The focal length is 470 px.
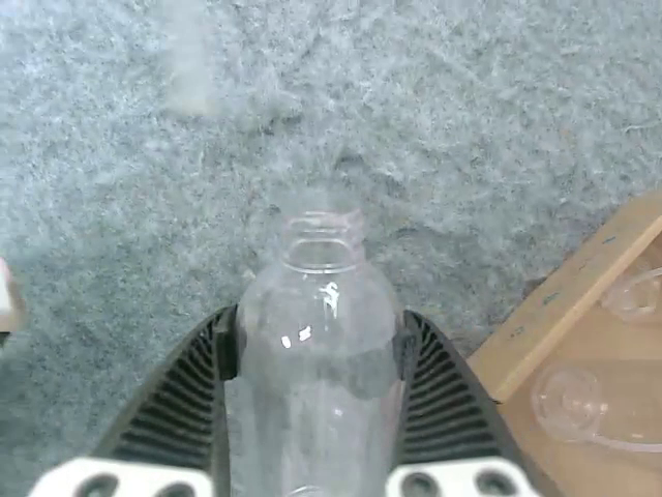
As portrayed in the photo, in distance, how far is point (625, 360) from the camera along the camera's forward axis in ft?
0.801

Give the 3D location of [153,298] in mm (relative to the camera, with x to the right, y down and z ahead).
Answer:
(-78, 24, 212)

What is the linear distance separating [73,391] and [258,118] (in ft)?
0.494

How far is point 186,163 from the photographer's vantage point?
0.748 ft

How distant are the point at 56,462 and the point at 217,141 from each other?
15.7 cm

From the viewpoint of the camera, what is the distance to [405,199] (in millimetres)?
242

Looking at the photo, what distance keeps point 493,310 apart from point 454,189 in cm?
6.5

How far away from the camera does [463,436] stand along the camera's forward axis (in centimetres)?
8.5

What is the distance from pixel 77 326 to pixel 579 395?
9.46 inches

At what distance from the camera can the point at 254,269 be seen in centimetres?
22.3

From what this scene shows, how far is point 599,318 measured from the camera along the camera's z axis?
0.247m

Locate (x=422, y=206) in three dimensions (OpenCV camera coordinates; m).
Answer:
(0.049, -0.021, 0.243)

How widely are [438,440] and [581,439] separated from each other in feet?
0.619

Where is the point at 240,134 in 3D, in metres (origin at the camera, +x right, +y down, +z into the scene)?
(-0.044, -0.056, 0.235)

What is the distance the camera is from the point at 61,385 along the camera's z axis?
200 mm

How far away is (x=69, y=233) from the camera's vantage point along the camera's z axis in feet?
0.699

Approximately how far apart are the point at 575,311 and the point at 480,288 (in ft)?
0.172

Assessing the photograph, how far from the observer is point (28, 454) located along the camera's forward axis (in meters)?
0.192
